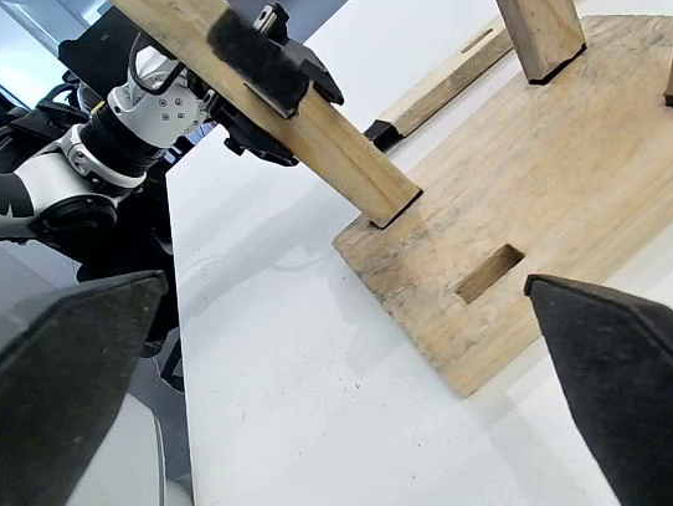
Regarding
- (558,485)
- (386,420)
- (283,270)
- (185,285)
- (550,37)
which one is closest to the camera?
(558,485)

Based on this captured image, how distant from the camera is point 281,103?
0.662 feet

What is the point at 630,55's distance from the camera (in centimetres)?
21.9

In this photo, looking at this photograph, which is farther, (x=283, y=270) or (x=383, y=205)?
(x=283, y=270)

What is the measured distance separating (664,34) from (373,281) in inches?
8.73

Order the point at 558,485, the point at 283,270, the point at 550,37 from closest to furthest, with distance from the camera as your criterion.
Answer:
the point at 558,485
the point at 550,37
the point at 283,270

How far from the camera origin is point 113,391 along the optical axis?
0.078 m

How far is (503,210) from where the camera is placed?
0.669 ft

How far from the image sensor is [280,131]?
0.228 meters

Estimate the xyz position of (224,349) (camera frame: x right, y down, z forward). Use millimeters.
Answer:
(-89, 77, 302)

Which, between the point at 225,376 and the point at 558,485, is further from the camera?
the point at 225,376

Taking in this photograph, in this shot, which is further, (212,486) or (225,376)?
(225,376)

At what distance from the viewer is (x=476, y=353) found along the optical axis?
167 millimetres

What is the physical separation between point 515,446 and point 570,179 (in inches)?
5.19

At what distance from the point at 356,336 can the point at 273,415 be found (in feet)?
0.229

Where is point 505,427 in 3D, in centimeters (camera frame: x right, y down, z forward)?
(7.0, 7.1, 15.2)

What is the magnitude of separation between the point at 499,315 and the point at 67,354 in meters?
0.160

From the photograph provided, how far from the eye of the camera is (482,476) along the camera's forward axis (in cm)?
14.6

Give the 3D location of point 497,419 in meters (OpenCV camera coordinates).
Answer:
(0.068, 0.070, 0.156)

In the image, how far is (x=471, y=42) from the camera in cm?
33.8

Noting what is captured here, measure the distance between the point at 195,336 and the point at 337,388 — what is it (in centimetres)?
17.7

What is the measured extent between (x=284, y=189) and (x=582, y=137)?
292mm

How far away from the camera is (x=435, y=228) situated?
228mm
